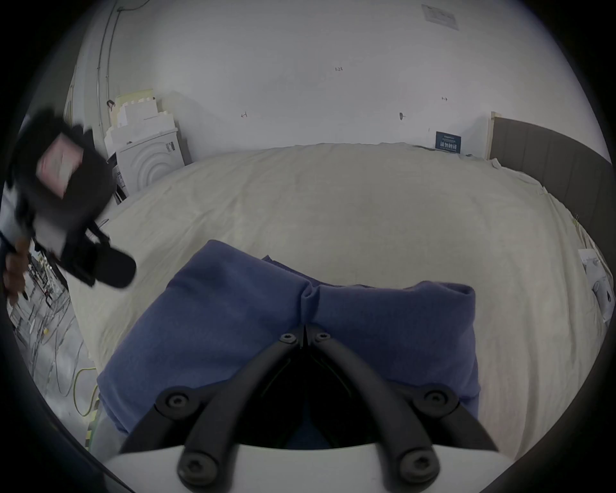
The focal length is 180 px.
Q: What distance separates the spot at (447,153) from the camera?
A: About 0.636 m.
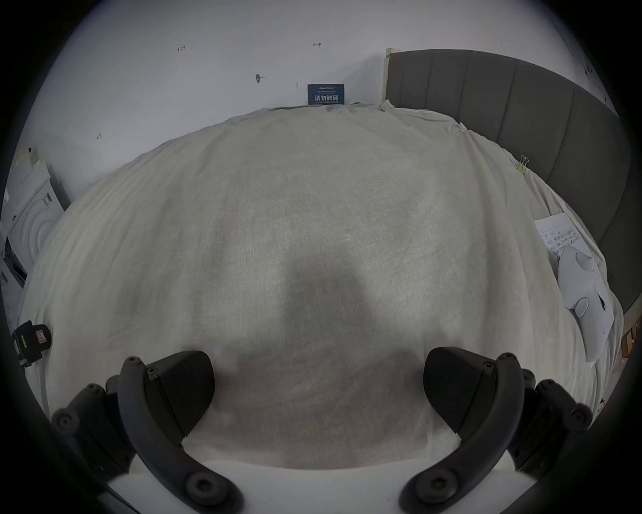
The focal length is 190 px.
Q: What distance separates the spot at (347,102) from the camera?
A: About 0.730 m.
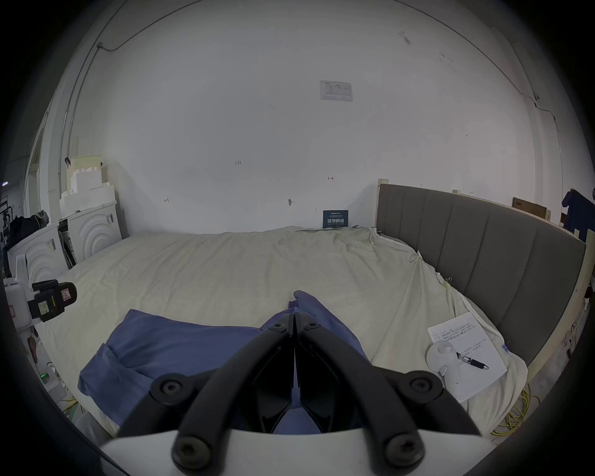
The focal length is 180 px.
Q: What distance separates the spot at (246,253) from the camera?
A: About 0.780 m.
